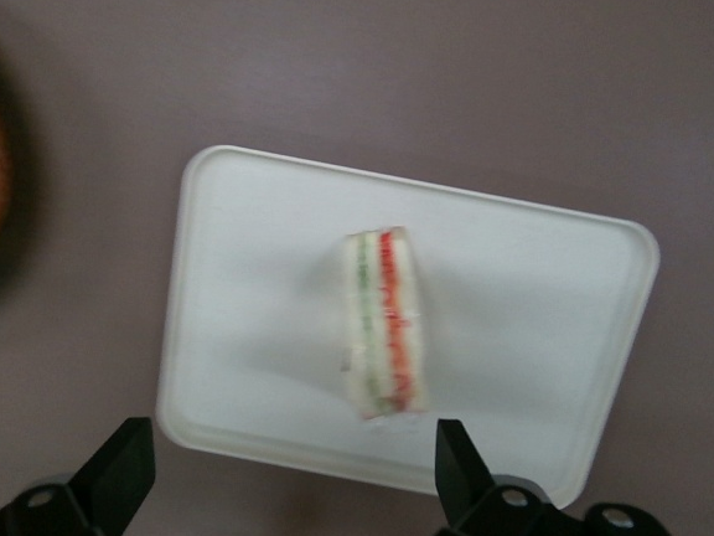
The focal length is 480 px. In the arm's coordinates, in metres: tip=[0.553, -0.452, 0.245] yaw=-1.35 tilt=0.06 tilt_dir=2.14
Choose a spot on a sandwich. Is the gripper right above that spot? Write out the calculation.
Sandwich: at (384, 326)
Going straight down, the gripper lands at: (333, 280)
Gap right in the image ≈ 0.038 m
Gap up in the image ≈ -0.021 m
Image right, in the arm's axes = (cos(yaw), sin(yaw)) = (cos(-1.35), sin(-1.35)) = (0.219, -0.976)
Image up, in the arm's axes = (-sin(yaw), cos(yaw)) = (0.976, 0.219)
Move = gap right × image right + gap up × image up = 0.038 × (0.219, -0.976) + (-0.021) × (0.976, 0.219) = (-0.012, -0.042) m
Goal = tip + move = (0.553, -0.452) + (-0.012, -0.042) = (0.541, -0.494) m
Distance to move = √((-0.012)² + (-0.042)²) = 0.044 m
Lined up (within 0.02 m)? 0.044 ≥ 0.02, so no
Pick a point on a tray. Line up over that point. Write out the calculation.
Tray: at (529, 326)
Going straight down, the gripper lands at: (333, 280)
Gap right in the image ≈ 0.163 m
Gap up in the image ≈ -0.040 m
Image right, in the arm's axes = (cos(yaw), sin(yaw)) = (cos(-1.35), sin(-1.35)) = (0.219, -0.976)
Image up, in the arm's axes = (-sin(yaw), cos(yaw)) = (0.976, 0.219)
Move = gap right × image right + gap up × image up = 0.163 × (0.219, -0.976) + (-0.040) × (0.976, 0.219) = (-0.003, -0.168) m
Goal = tip + move = (0.553, -0.452) + (-0.003, -0.168) = (0.550, -0.620) m
Distance to move = √((-0.003)² + (-0.168)²) = 0.168 m
Lined up before the move (within 0.02 m)? 0.168 ≥ 0.02, so no
